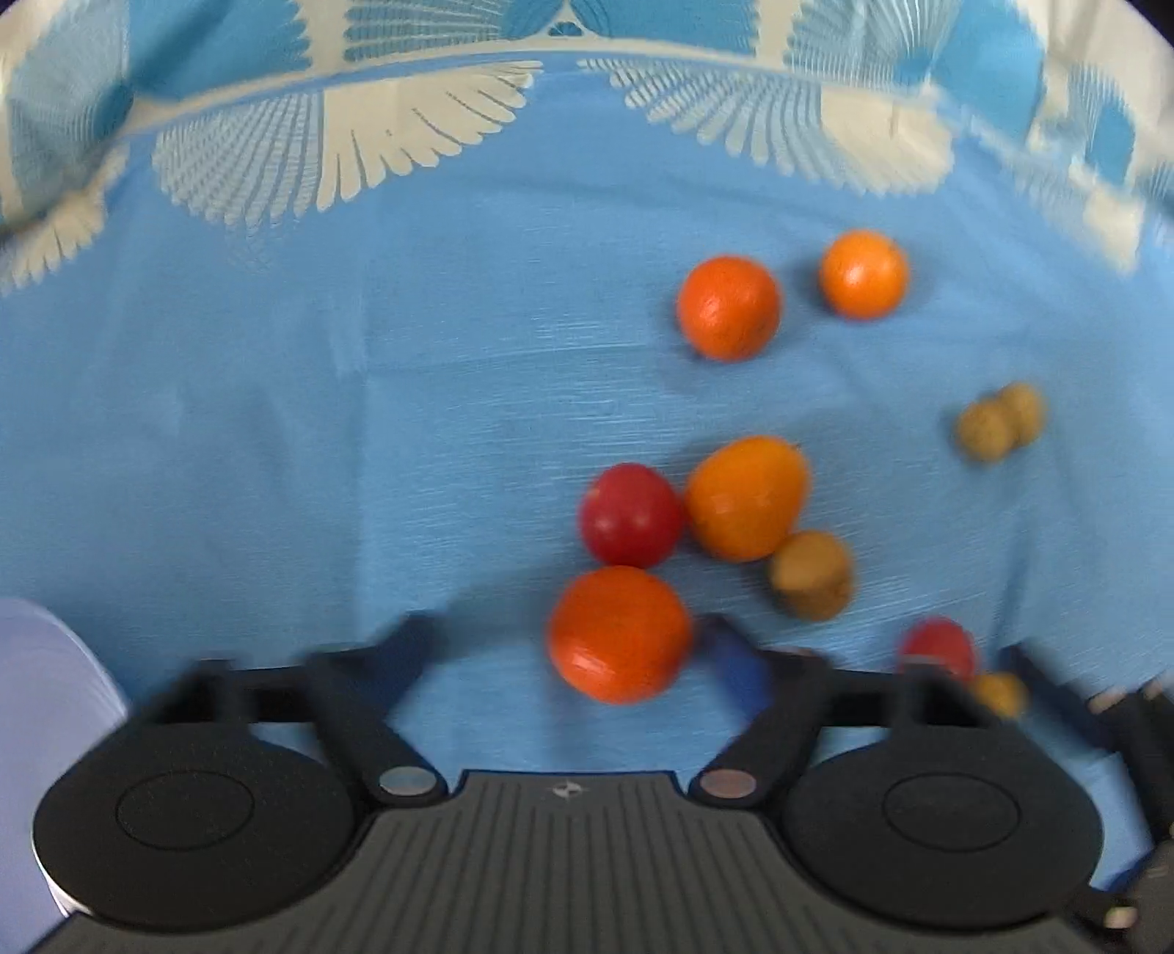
If a cloth were dragged sideways across the view toward the left, which would be the final one it met, the brown fruit at (811, 575) or the red fruit at (632, 516)?
Answer:
The red fruit.
To line the brown fruit at (811, 575) up vertically with the red fruit at (632, 516) in the picture, must the brown fruit at (811, 575) slide to the left?
Answer:
Yes.
